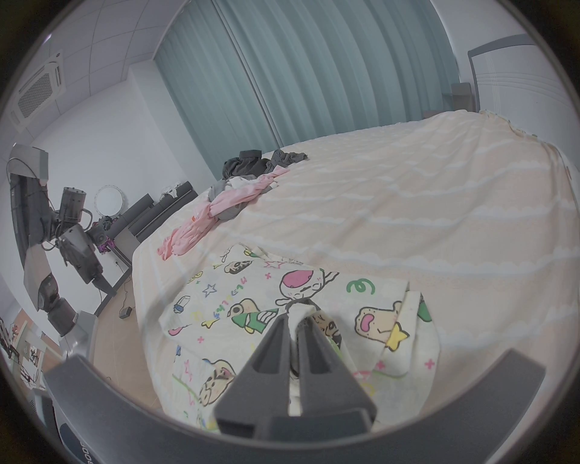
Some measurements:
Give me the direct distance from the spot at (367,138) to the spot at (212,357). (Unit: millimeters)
890 mm
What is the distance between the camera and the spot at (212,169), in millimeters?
2495 mm
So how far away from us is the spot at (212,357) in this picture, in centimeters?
9.8 cm
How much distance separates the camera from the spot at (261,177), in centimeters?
61.7 cm
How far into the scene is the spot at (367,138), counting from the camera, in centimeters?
63.8 cm
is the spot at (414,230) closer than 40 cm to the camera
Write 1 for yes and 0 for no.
1
